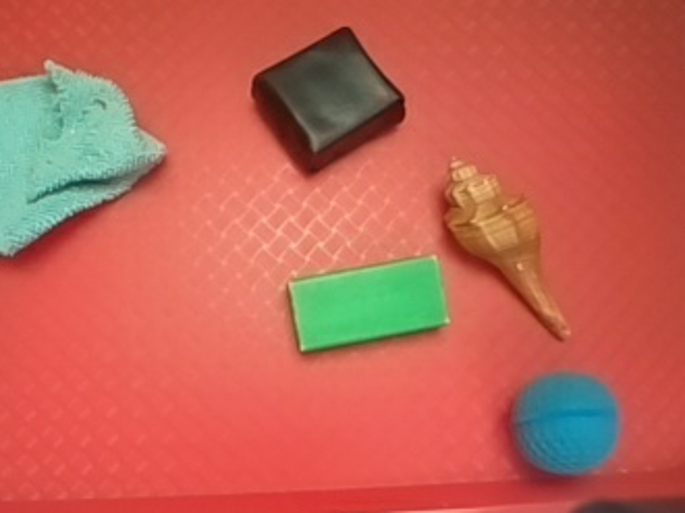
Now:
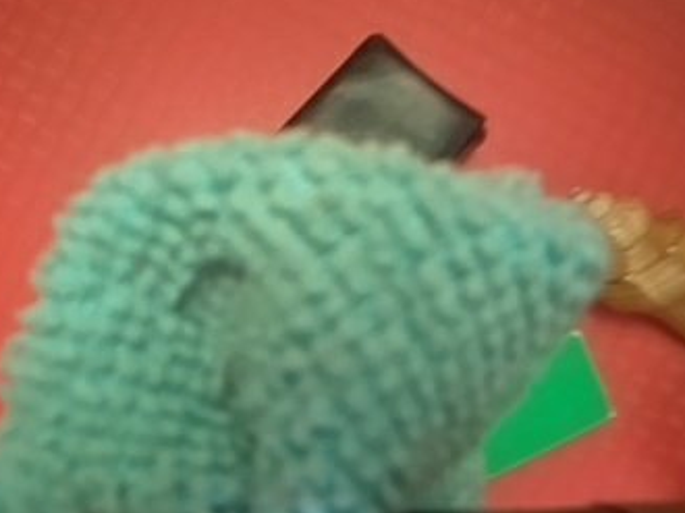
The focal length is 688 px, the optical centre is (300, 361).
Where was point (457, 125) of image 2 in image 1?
[385, 97]
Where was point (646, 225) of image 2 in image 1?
[495, 192]
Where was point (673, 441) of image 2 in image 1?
[495, 367]
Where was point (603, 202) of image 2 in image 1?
[469, 170]
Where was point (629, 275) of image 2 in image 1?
[475, 219]
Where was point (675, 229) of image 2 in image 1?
[515, 199]
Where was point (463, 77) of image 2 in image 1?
[405, 79]
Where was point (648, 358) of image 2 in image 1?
[489, 301]
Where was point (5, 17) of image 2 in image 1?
out of view
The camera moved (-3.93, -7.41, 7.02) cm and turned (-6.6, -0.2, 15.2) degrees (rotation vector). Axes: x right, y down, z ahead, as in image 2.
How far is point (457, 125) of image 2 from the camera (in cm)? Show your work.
Same point in image 1: (385, 97)
Lens distortion: small
Corrected for the turn = (385, 97) rotated by (6.6, 0.2, -15.2) degrees = (305, -12)
Parallax in x = 305 - 457 = -152 px
Pixels from centre = 305 - 300 = 5 px
Depth = (focal length * move right - pixels from centre * move ahead) / parallax = (688 * (-3.93) - 5 * 7.02) / (-152) = (-2703.84 - 35.1) / (-152) = -2738.94 / (-152) = 18.0 cm
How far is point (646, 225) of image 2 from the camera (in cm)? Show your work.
Same point in image 1: (495, 192)
Lens distortion: too large to triangulate
Depth ~ 17.5 cm
